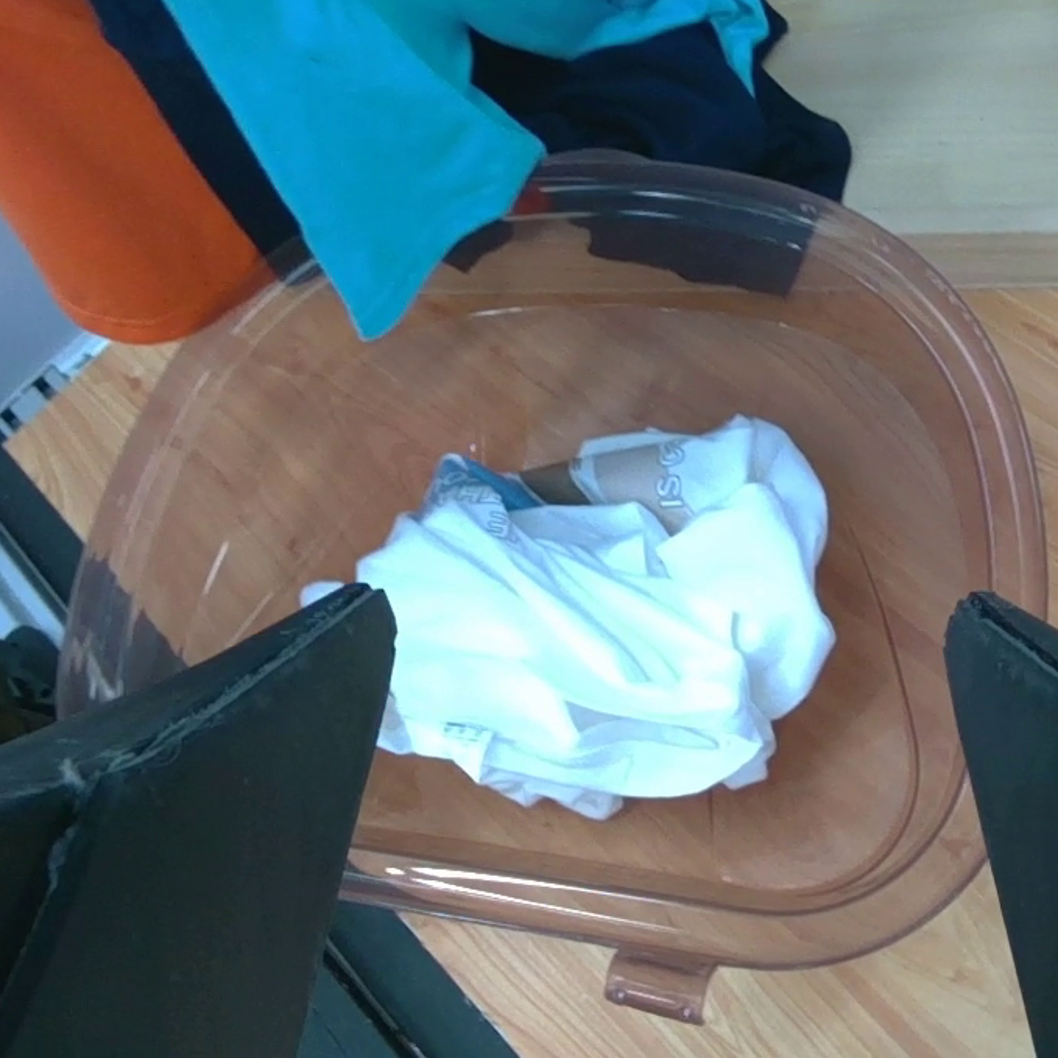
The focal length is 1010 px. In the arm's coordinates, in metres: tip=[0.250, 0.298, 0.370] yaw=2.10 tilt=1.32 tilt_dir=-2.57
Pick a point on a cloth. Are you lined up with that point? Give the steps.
Cloth: pixel (614, 631)
Where the gripper would land if lowered vertically: (805, 843)
Offset right in the image ≈ -0.068 m
Offset up in the image ≈ 0.077 m
Image right, in the arm's axes = (cos(yaw), sin(yaw)) = (cos(2.10), sin(2.10)) = (-0.505, 0.863)
Image up, in the arm's axes = (-sin(yaw), cos(yaw)) = (-0.863, -0.505)
Move = offset right × image right + offset up × image up = -0.068 × (-0.505, 0.863) + 0.077 × (-0.863, -0.505) = (-0.032, -0.098) m
New position = tip + move = (0.250, 0.298) + (-0.032, -0.098) = (0.218, 0.200) m
Length of the move = √((-0.032)² + (-0.098)²) = 0.103 m
Lined up (within 0.02 m)? 0.103 ≥ 0.02, so no
